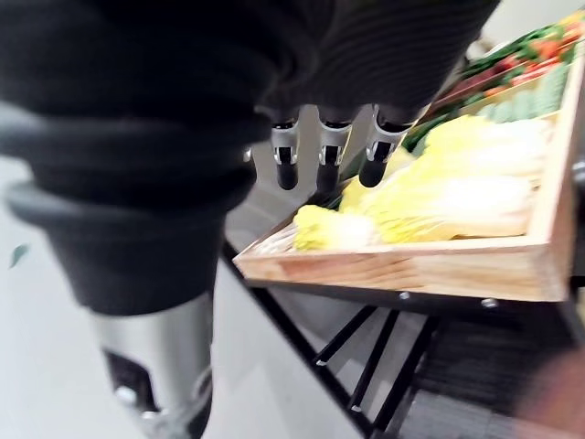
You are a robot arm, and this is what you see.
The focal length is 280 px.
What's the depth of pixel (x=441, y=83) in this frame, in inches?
3.2 in.

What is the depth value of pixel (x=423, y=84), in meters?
0.080 m.

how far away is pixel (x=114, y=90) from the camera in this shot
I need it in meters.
0.042 m.

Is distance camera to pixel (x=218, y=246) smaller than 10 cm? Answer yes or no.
Yes.

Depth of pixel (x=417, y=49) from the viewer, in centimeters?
6.7 cm.

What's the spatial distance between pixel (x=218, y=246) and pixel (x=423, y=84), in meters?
0.074 m.

